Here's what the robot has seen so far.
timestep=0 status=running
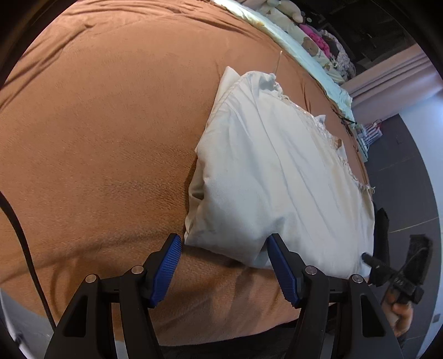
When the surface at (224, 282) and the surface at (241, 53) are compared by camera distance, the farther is the surface at (241, 53).
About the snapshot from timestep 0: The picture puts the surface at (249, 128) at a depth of 0.160 m.
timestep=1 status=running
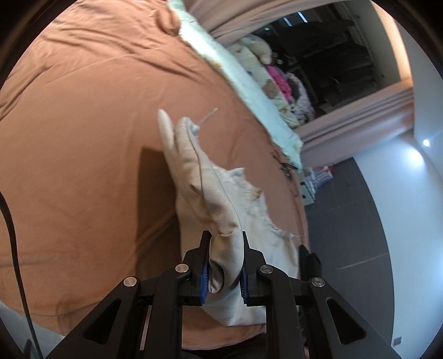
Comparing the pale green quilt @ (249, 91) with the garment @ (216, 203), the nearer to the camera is the garment.
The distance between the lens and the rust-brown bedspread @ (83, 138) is 0.193 m.
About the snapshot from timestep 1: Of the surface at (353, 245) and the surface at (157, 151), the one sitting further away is the surface at (353, 245).
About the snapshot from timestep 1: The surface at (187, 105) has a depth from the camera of 0.459 m.
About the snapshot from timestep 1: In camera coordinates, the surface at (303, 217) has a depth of 1.047 m.
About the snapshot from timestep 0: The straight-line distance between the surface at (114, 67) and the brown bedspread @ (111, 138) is 0.102 m.
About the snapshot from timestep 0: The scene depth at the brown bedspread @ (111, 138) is 0.110 m.
